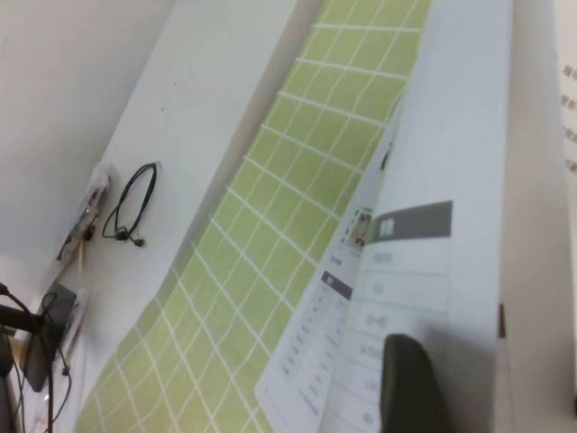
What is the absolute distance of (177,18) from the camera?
3.592 feet

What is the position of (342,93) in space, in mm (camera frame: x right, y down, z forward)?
(51, -125, 505)

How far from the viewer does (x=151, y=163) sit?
86.9 cm

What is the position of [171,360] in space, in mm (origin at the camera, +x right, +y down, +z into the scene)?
(-116, 133, 555)

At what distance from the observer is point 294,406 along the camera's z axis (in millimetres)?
376

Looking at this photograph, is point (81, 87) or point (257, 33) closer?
point (257, 33)

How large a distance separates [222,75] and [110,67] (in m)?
0.41

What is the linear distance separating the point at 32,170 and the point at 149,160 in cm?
31.5

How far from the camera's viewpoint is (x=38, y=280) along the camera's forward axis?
3.678 feet

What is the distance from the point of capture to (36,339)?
950mm

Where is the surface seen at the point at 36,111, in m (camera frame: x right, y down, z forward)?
(-0.466, -0.219, 1.029)

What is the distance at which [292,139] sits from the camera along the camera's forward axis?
21.39 inches

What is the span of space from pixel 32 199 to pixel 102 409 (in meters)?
0.58

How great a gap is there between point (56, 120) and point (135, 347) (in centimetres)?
59.9

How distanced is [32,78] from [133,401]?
27.31 inches

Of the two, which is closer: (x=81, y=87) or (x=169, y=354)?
(x=169, y=354)

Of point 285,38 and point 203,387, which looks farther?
point 285,38

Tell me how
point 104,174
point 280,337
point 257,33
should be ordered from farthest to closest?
point 104,174 > point 257,33 > point 280,337

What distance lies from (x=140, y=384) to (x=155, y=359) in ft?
0.11

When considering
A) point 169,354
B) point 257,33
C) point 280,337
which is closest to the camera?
point 280,337

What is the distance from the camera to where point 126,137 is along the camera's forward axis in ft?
3.45

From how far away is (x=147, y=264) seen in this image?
0.72 metres

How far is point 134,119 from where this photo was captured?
105.5cm
